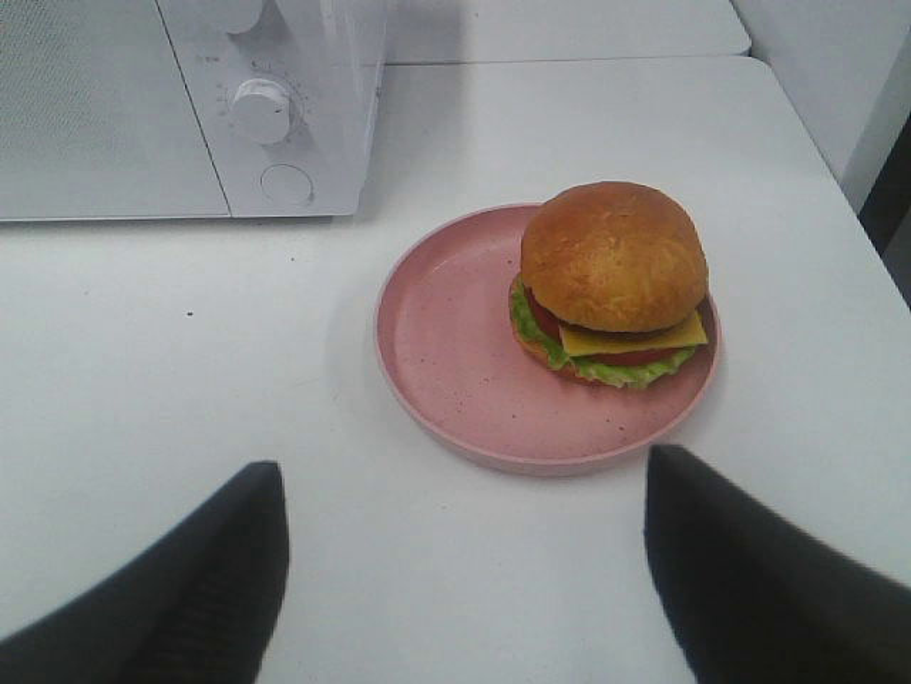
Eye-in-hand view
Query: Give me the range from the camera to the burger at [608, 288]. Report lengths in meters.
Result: 0.38 meters
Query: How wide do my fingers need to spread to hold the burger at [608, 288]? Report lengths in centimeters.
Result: 12 centimeters
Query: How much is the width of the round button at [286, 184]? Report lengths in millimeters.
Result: 34 millimeters
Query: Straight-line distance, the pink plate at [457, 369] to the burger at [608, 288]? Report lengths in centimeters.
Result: 12 centimeters
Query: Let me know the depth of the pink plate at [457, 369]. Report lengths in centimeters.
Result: 45 centimeters
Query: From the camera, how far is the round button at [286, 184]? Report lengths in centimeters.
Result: 50 centimeters
